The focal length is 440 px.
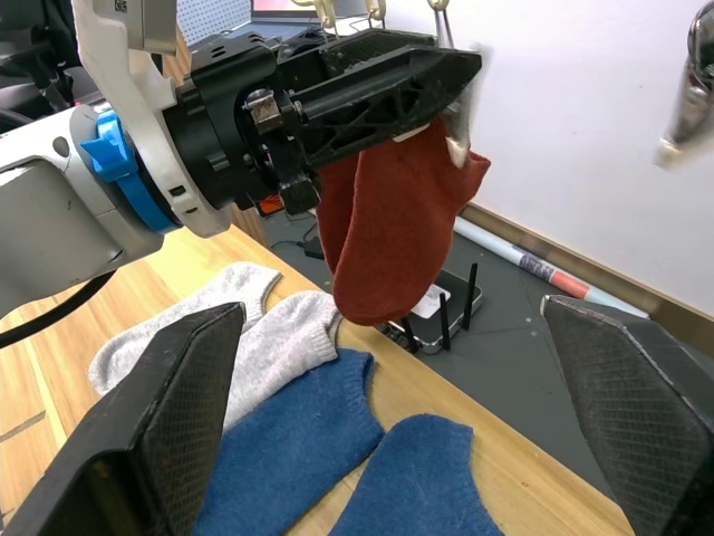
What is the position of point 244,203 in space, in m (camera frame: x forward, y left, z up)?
(0.162, 0.041, 0.024)

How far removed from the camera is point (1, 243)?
14.2 cm

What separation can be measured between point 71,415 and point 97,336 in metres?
0.088

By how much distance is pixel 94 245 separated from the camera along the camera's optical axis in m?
0.158

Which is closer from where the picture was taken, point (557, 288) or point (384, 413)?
point (384, 413)

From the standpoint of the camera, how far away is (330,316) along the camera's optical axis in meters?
0.364

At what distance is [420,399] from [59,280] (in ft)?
0.761

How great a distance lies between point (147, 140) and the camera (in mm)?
138

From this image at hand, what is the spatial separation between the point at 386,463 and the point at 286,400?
0.090 m

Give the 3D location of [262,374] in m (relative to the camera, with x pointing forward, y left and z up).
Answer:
(0.340, 0.073, -0.084)

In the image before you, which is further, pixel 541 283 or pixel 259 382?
pixel 541 283

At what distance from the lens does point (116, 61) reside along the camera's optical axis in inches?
4.98

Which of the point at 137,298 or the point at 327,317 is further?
the point at 137,298

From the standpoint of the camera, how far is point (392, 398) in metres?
0.311

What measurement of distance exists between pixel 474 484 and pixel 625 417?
21.2cm

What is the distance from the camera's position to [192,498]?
73 mm

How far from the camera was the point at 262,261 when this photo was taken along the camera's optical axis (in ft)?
1.509
